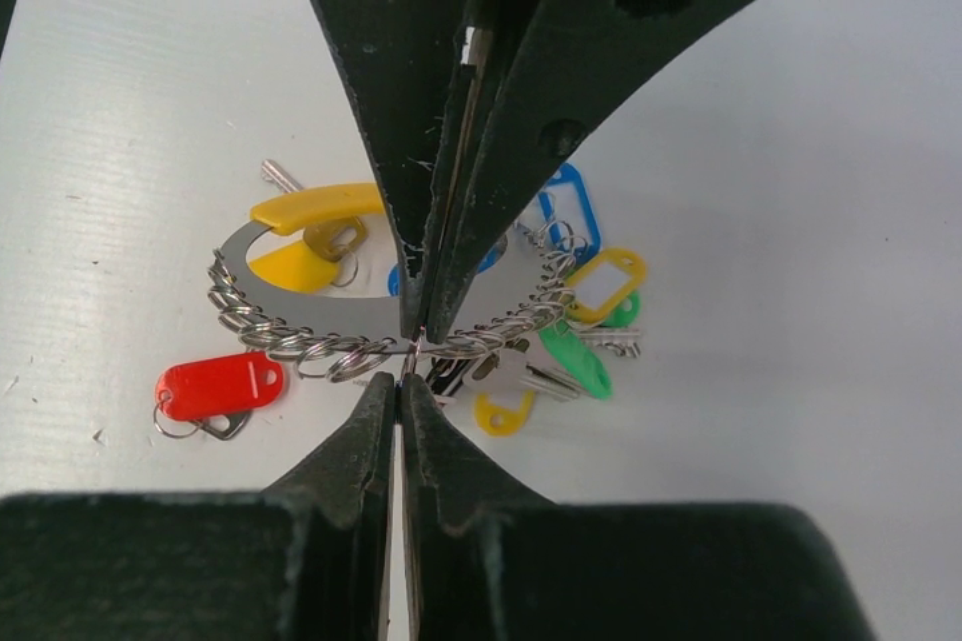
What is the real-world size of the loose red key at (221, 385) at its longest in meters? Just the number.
0.050
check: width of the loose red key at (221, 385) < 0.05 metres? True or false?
True.
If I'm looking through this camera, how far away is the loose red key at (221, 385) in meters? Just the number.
0.222
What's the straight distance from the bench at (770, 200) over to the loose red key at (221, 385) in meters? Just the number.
0.265
